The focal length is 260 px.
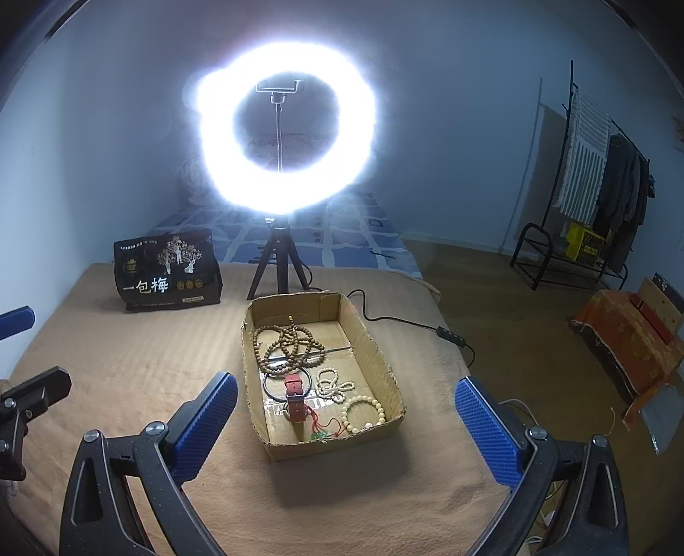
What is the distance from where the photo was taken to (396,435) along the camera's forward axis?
1.022 feet

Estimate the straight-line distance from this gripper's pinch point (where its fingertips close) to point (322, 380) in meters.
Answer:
0.26

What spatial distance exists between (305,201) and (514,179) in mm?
1917

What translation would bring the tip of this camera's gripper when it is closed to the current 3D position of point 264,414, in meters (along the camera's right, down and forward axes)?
(-0.105, 0.117, 0.181)

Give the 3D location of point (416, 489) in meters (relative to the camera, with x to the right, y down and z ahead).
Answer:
(0.087, 0.233, 0.247)

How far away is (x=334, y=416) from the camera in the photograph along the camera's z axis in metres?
0.32

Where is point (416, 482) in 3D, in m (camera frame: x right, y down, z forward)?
(0.089, 0.227, 0.255)

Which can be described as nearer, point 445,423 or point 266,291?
point 445,423

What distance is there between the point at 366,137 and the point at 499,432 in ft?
1.21

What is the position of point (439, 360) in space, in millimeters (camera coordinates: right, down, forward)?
(168, 111, 434)

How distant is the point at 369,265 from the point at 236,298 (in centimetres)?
36.5

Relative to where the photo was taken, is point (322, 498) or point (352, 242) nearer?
point (322, 498)

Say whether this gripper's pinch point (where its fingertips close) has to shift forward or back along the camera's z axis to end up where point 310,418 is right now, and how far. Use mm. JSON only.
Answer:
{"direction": "forward", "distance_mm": 185}

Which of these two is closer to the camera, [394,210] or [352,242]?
[352,242]

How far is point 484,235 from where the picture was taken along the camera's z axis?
1.81 m

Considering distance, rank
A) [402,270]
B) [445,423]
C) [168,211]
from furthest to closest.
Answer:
[168,211] → [402,270] → [445,423]

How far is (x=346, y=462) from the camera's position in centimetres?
27.5

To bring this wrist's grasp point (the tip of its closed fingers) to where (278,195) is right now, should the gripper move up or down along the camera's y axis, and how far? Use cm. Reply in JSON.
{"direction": "up", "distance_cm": 19.6}

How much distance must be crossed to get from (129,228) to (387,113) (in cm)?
152.0

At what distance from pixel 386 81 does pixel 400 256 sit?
50.23 inches

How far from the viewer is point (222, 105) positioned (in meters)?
0.29

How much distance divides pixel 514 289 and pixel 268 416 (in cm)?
163.2

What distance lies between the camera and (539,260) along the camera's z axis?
1.88 m

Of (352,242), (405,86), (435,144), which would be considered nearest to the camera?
(352,242)

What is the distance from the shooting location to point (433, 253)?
1.70 meters

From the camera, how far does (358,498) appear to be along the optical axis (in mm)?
236

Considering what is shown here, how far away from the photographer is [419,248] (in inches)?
68.27
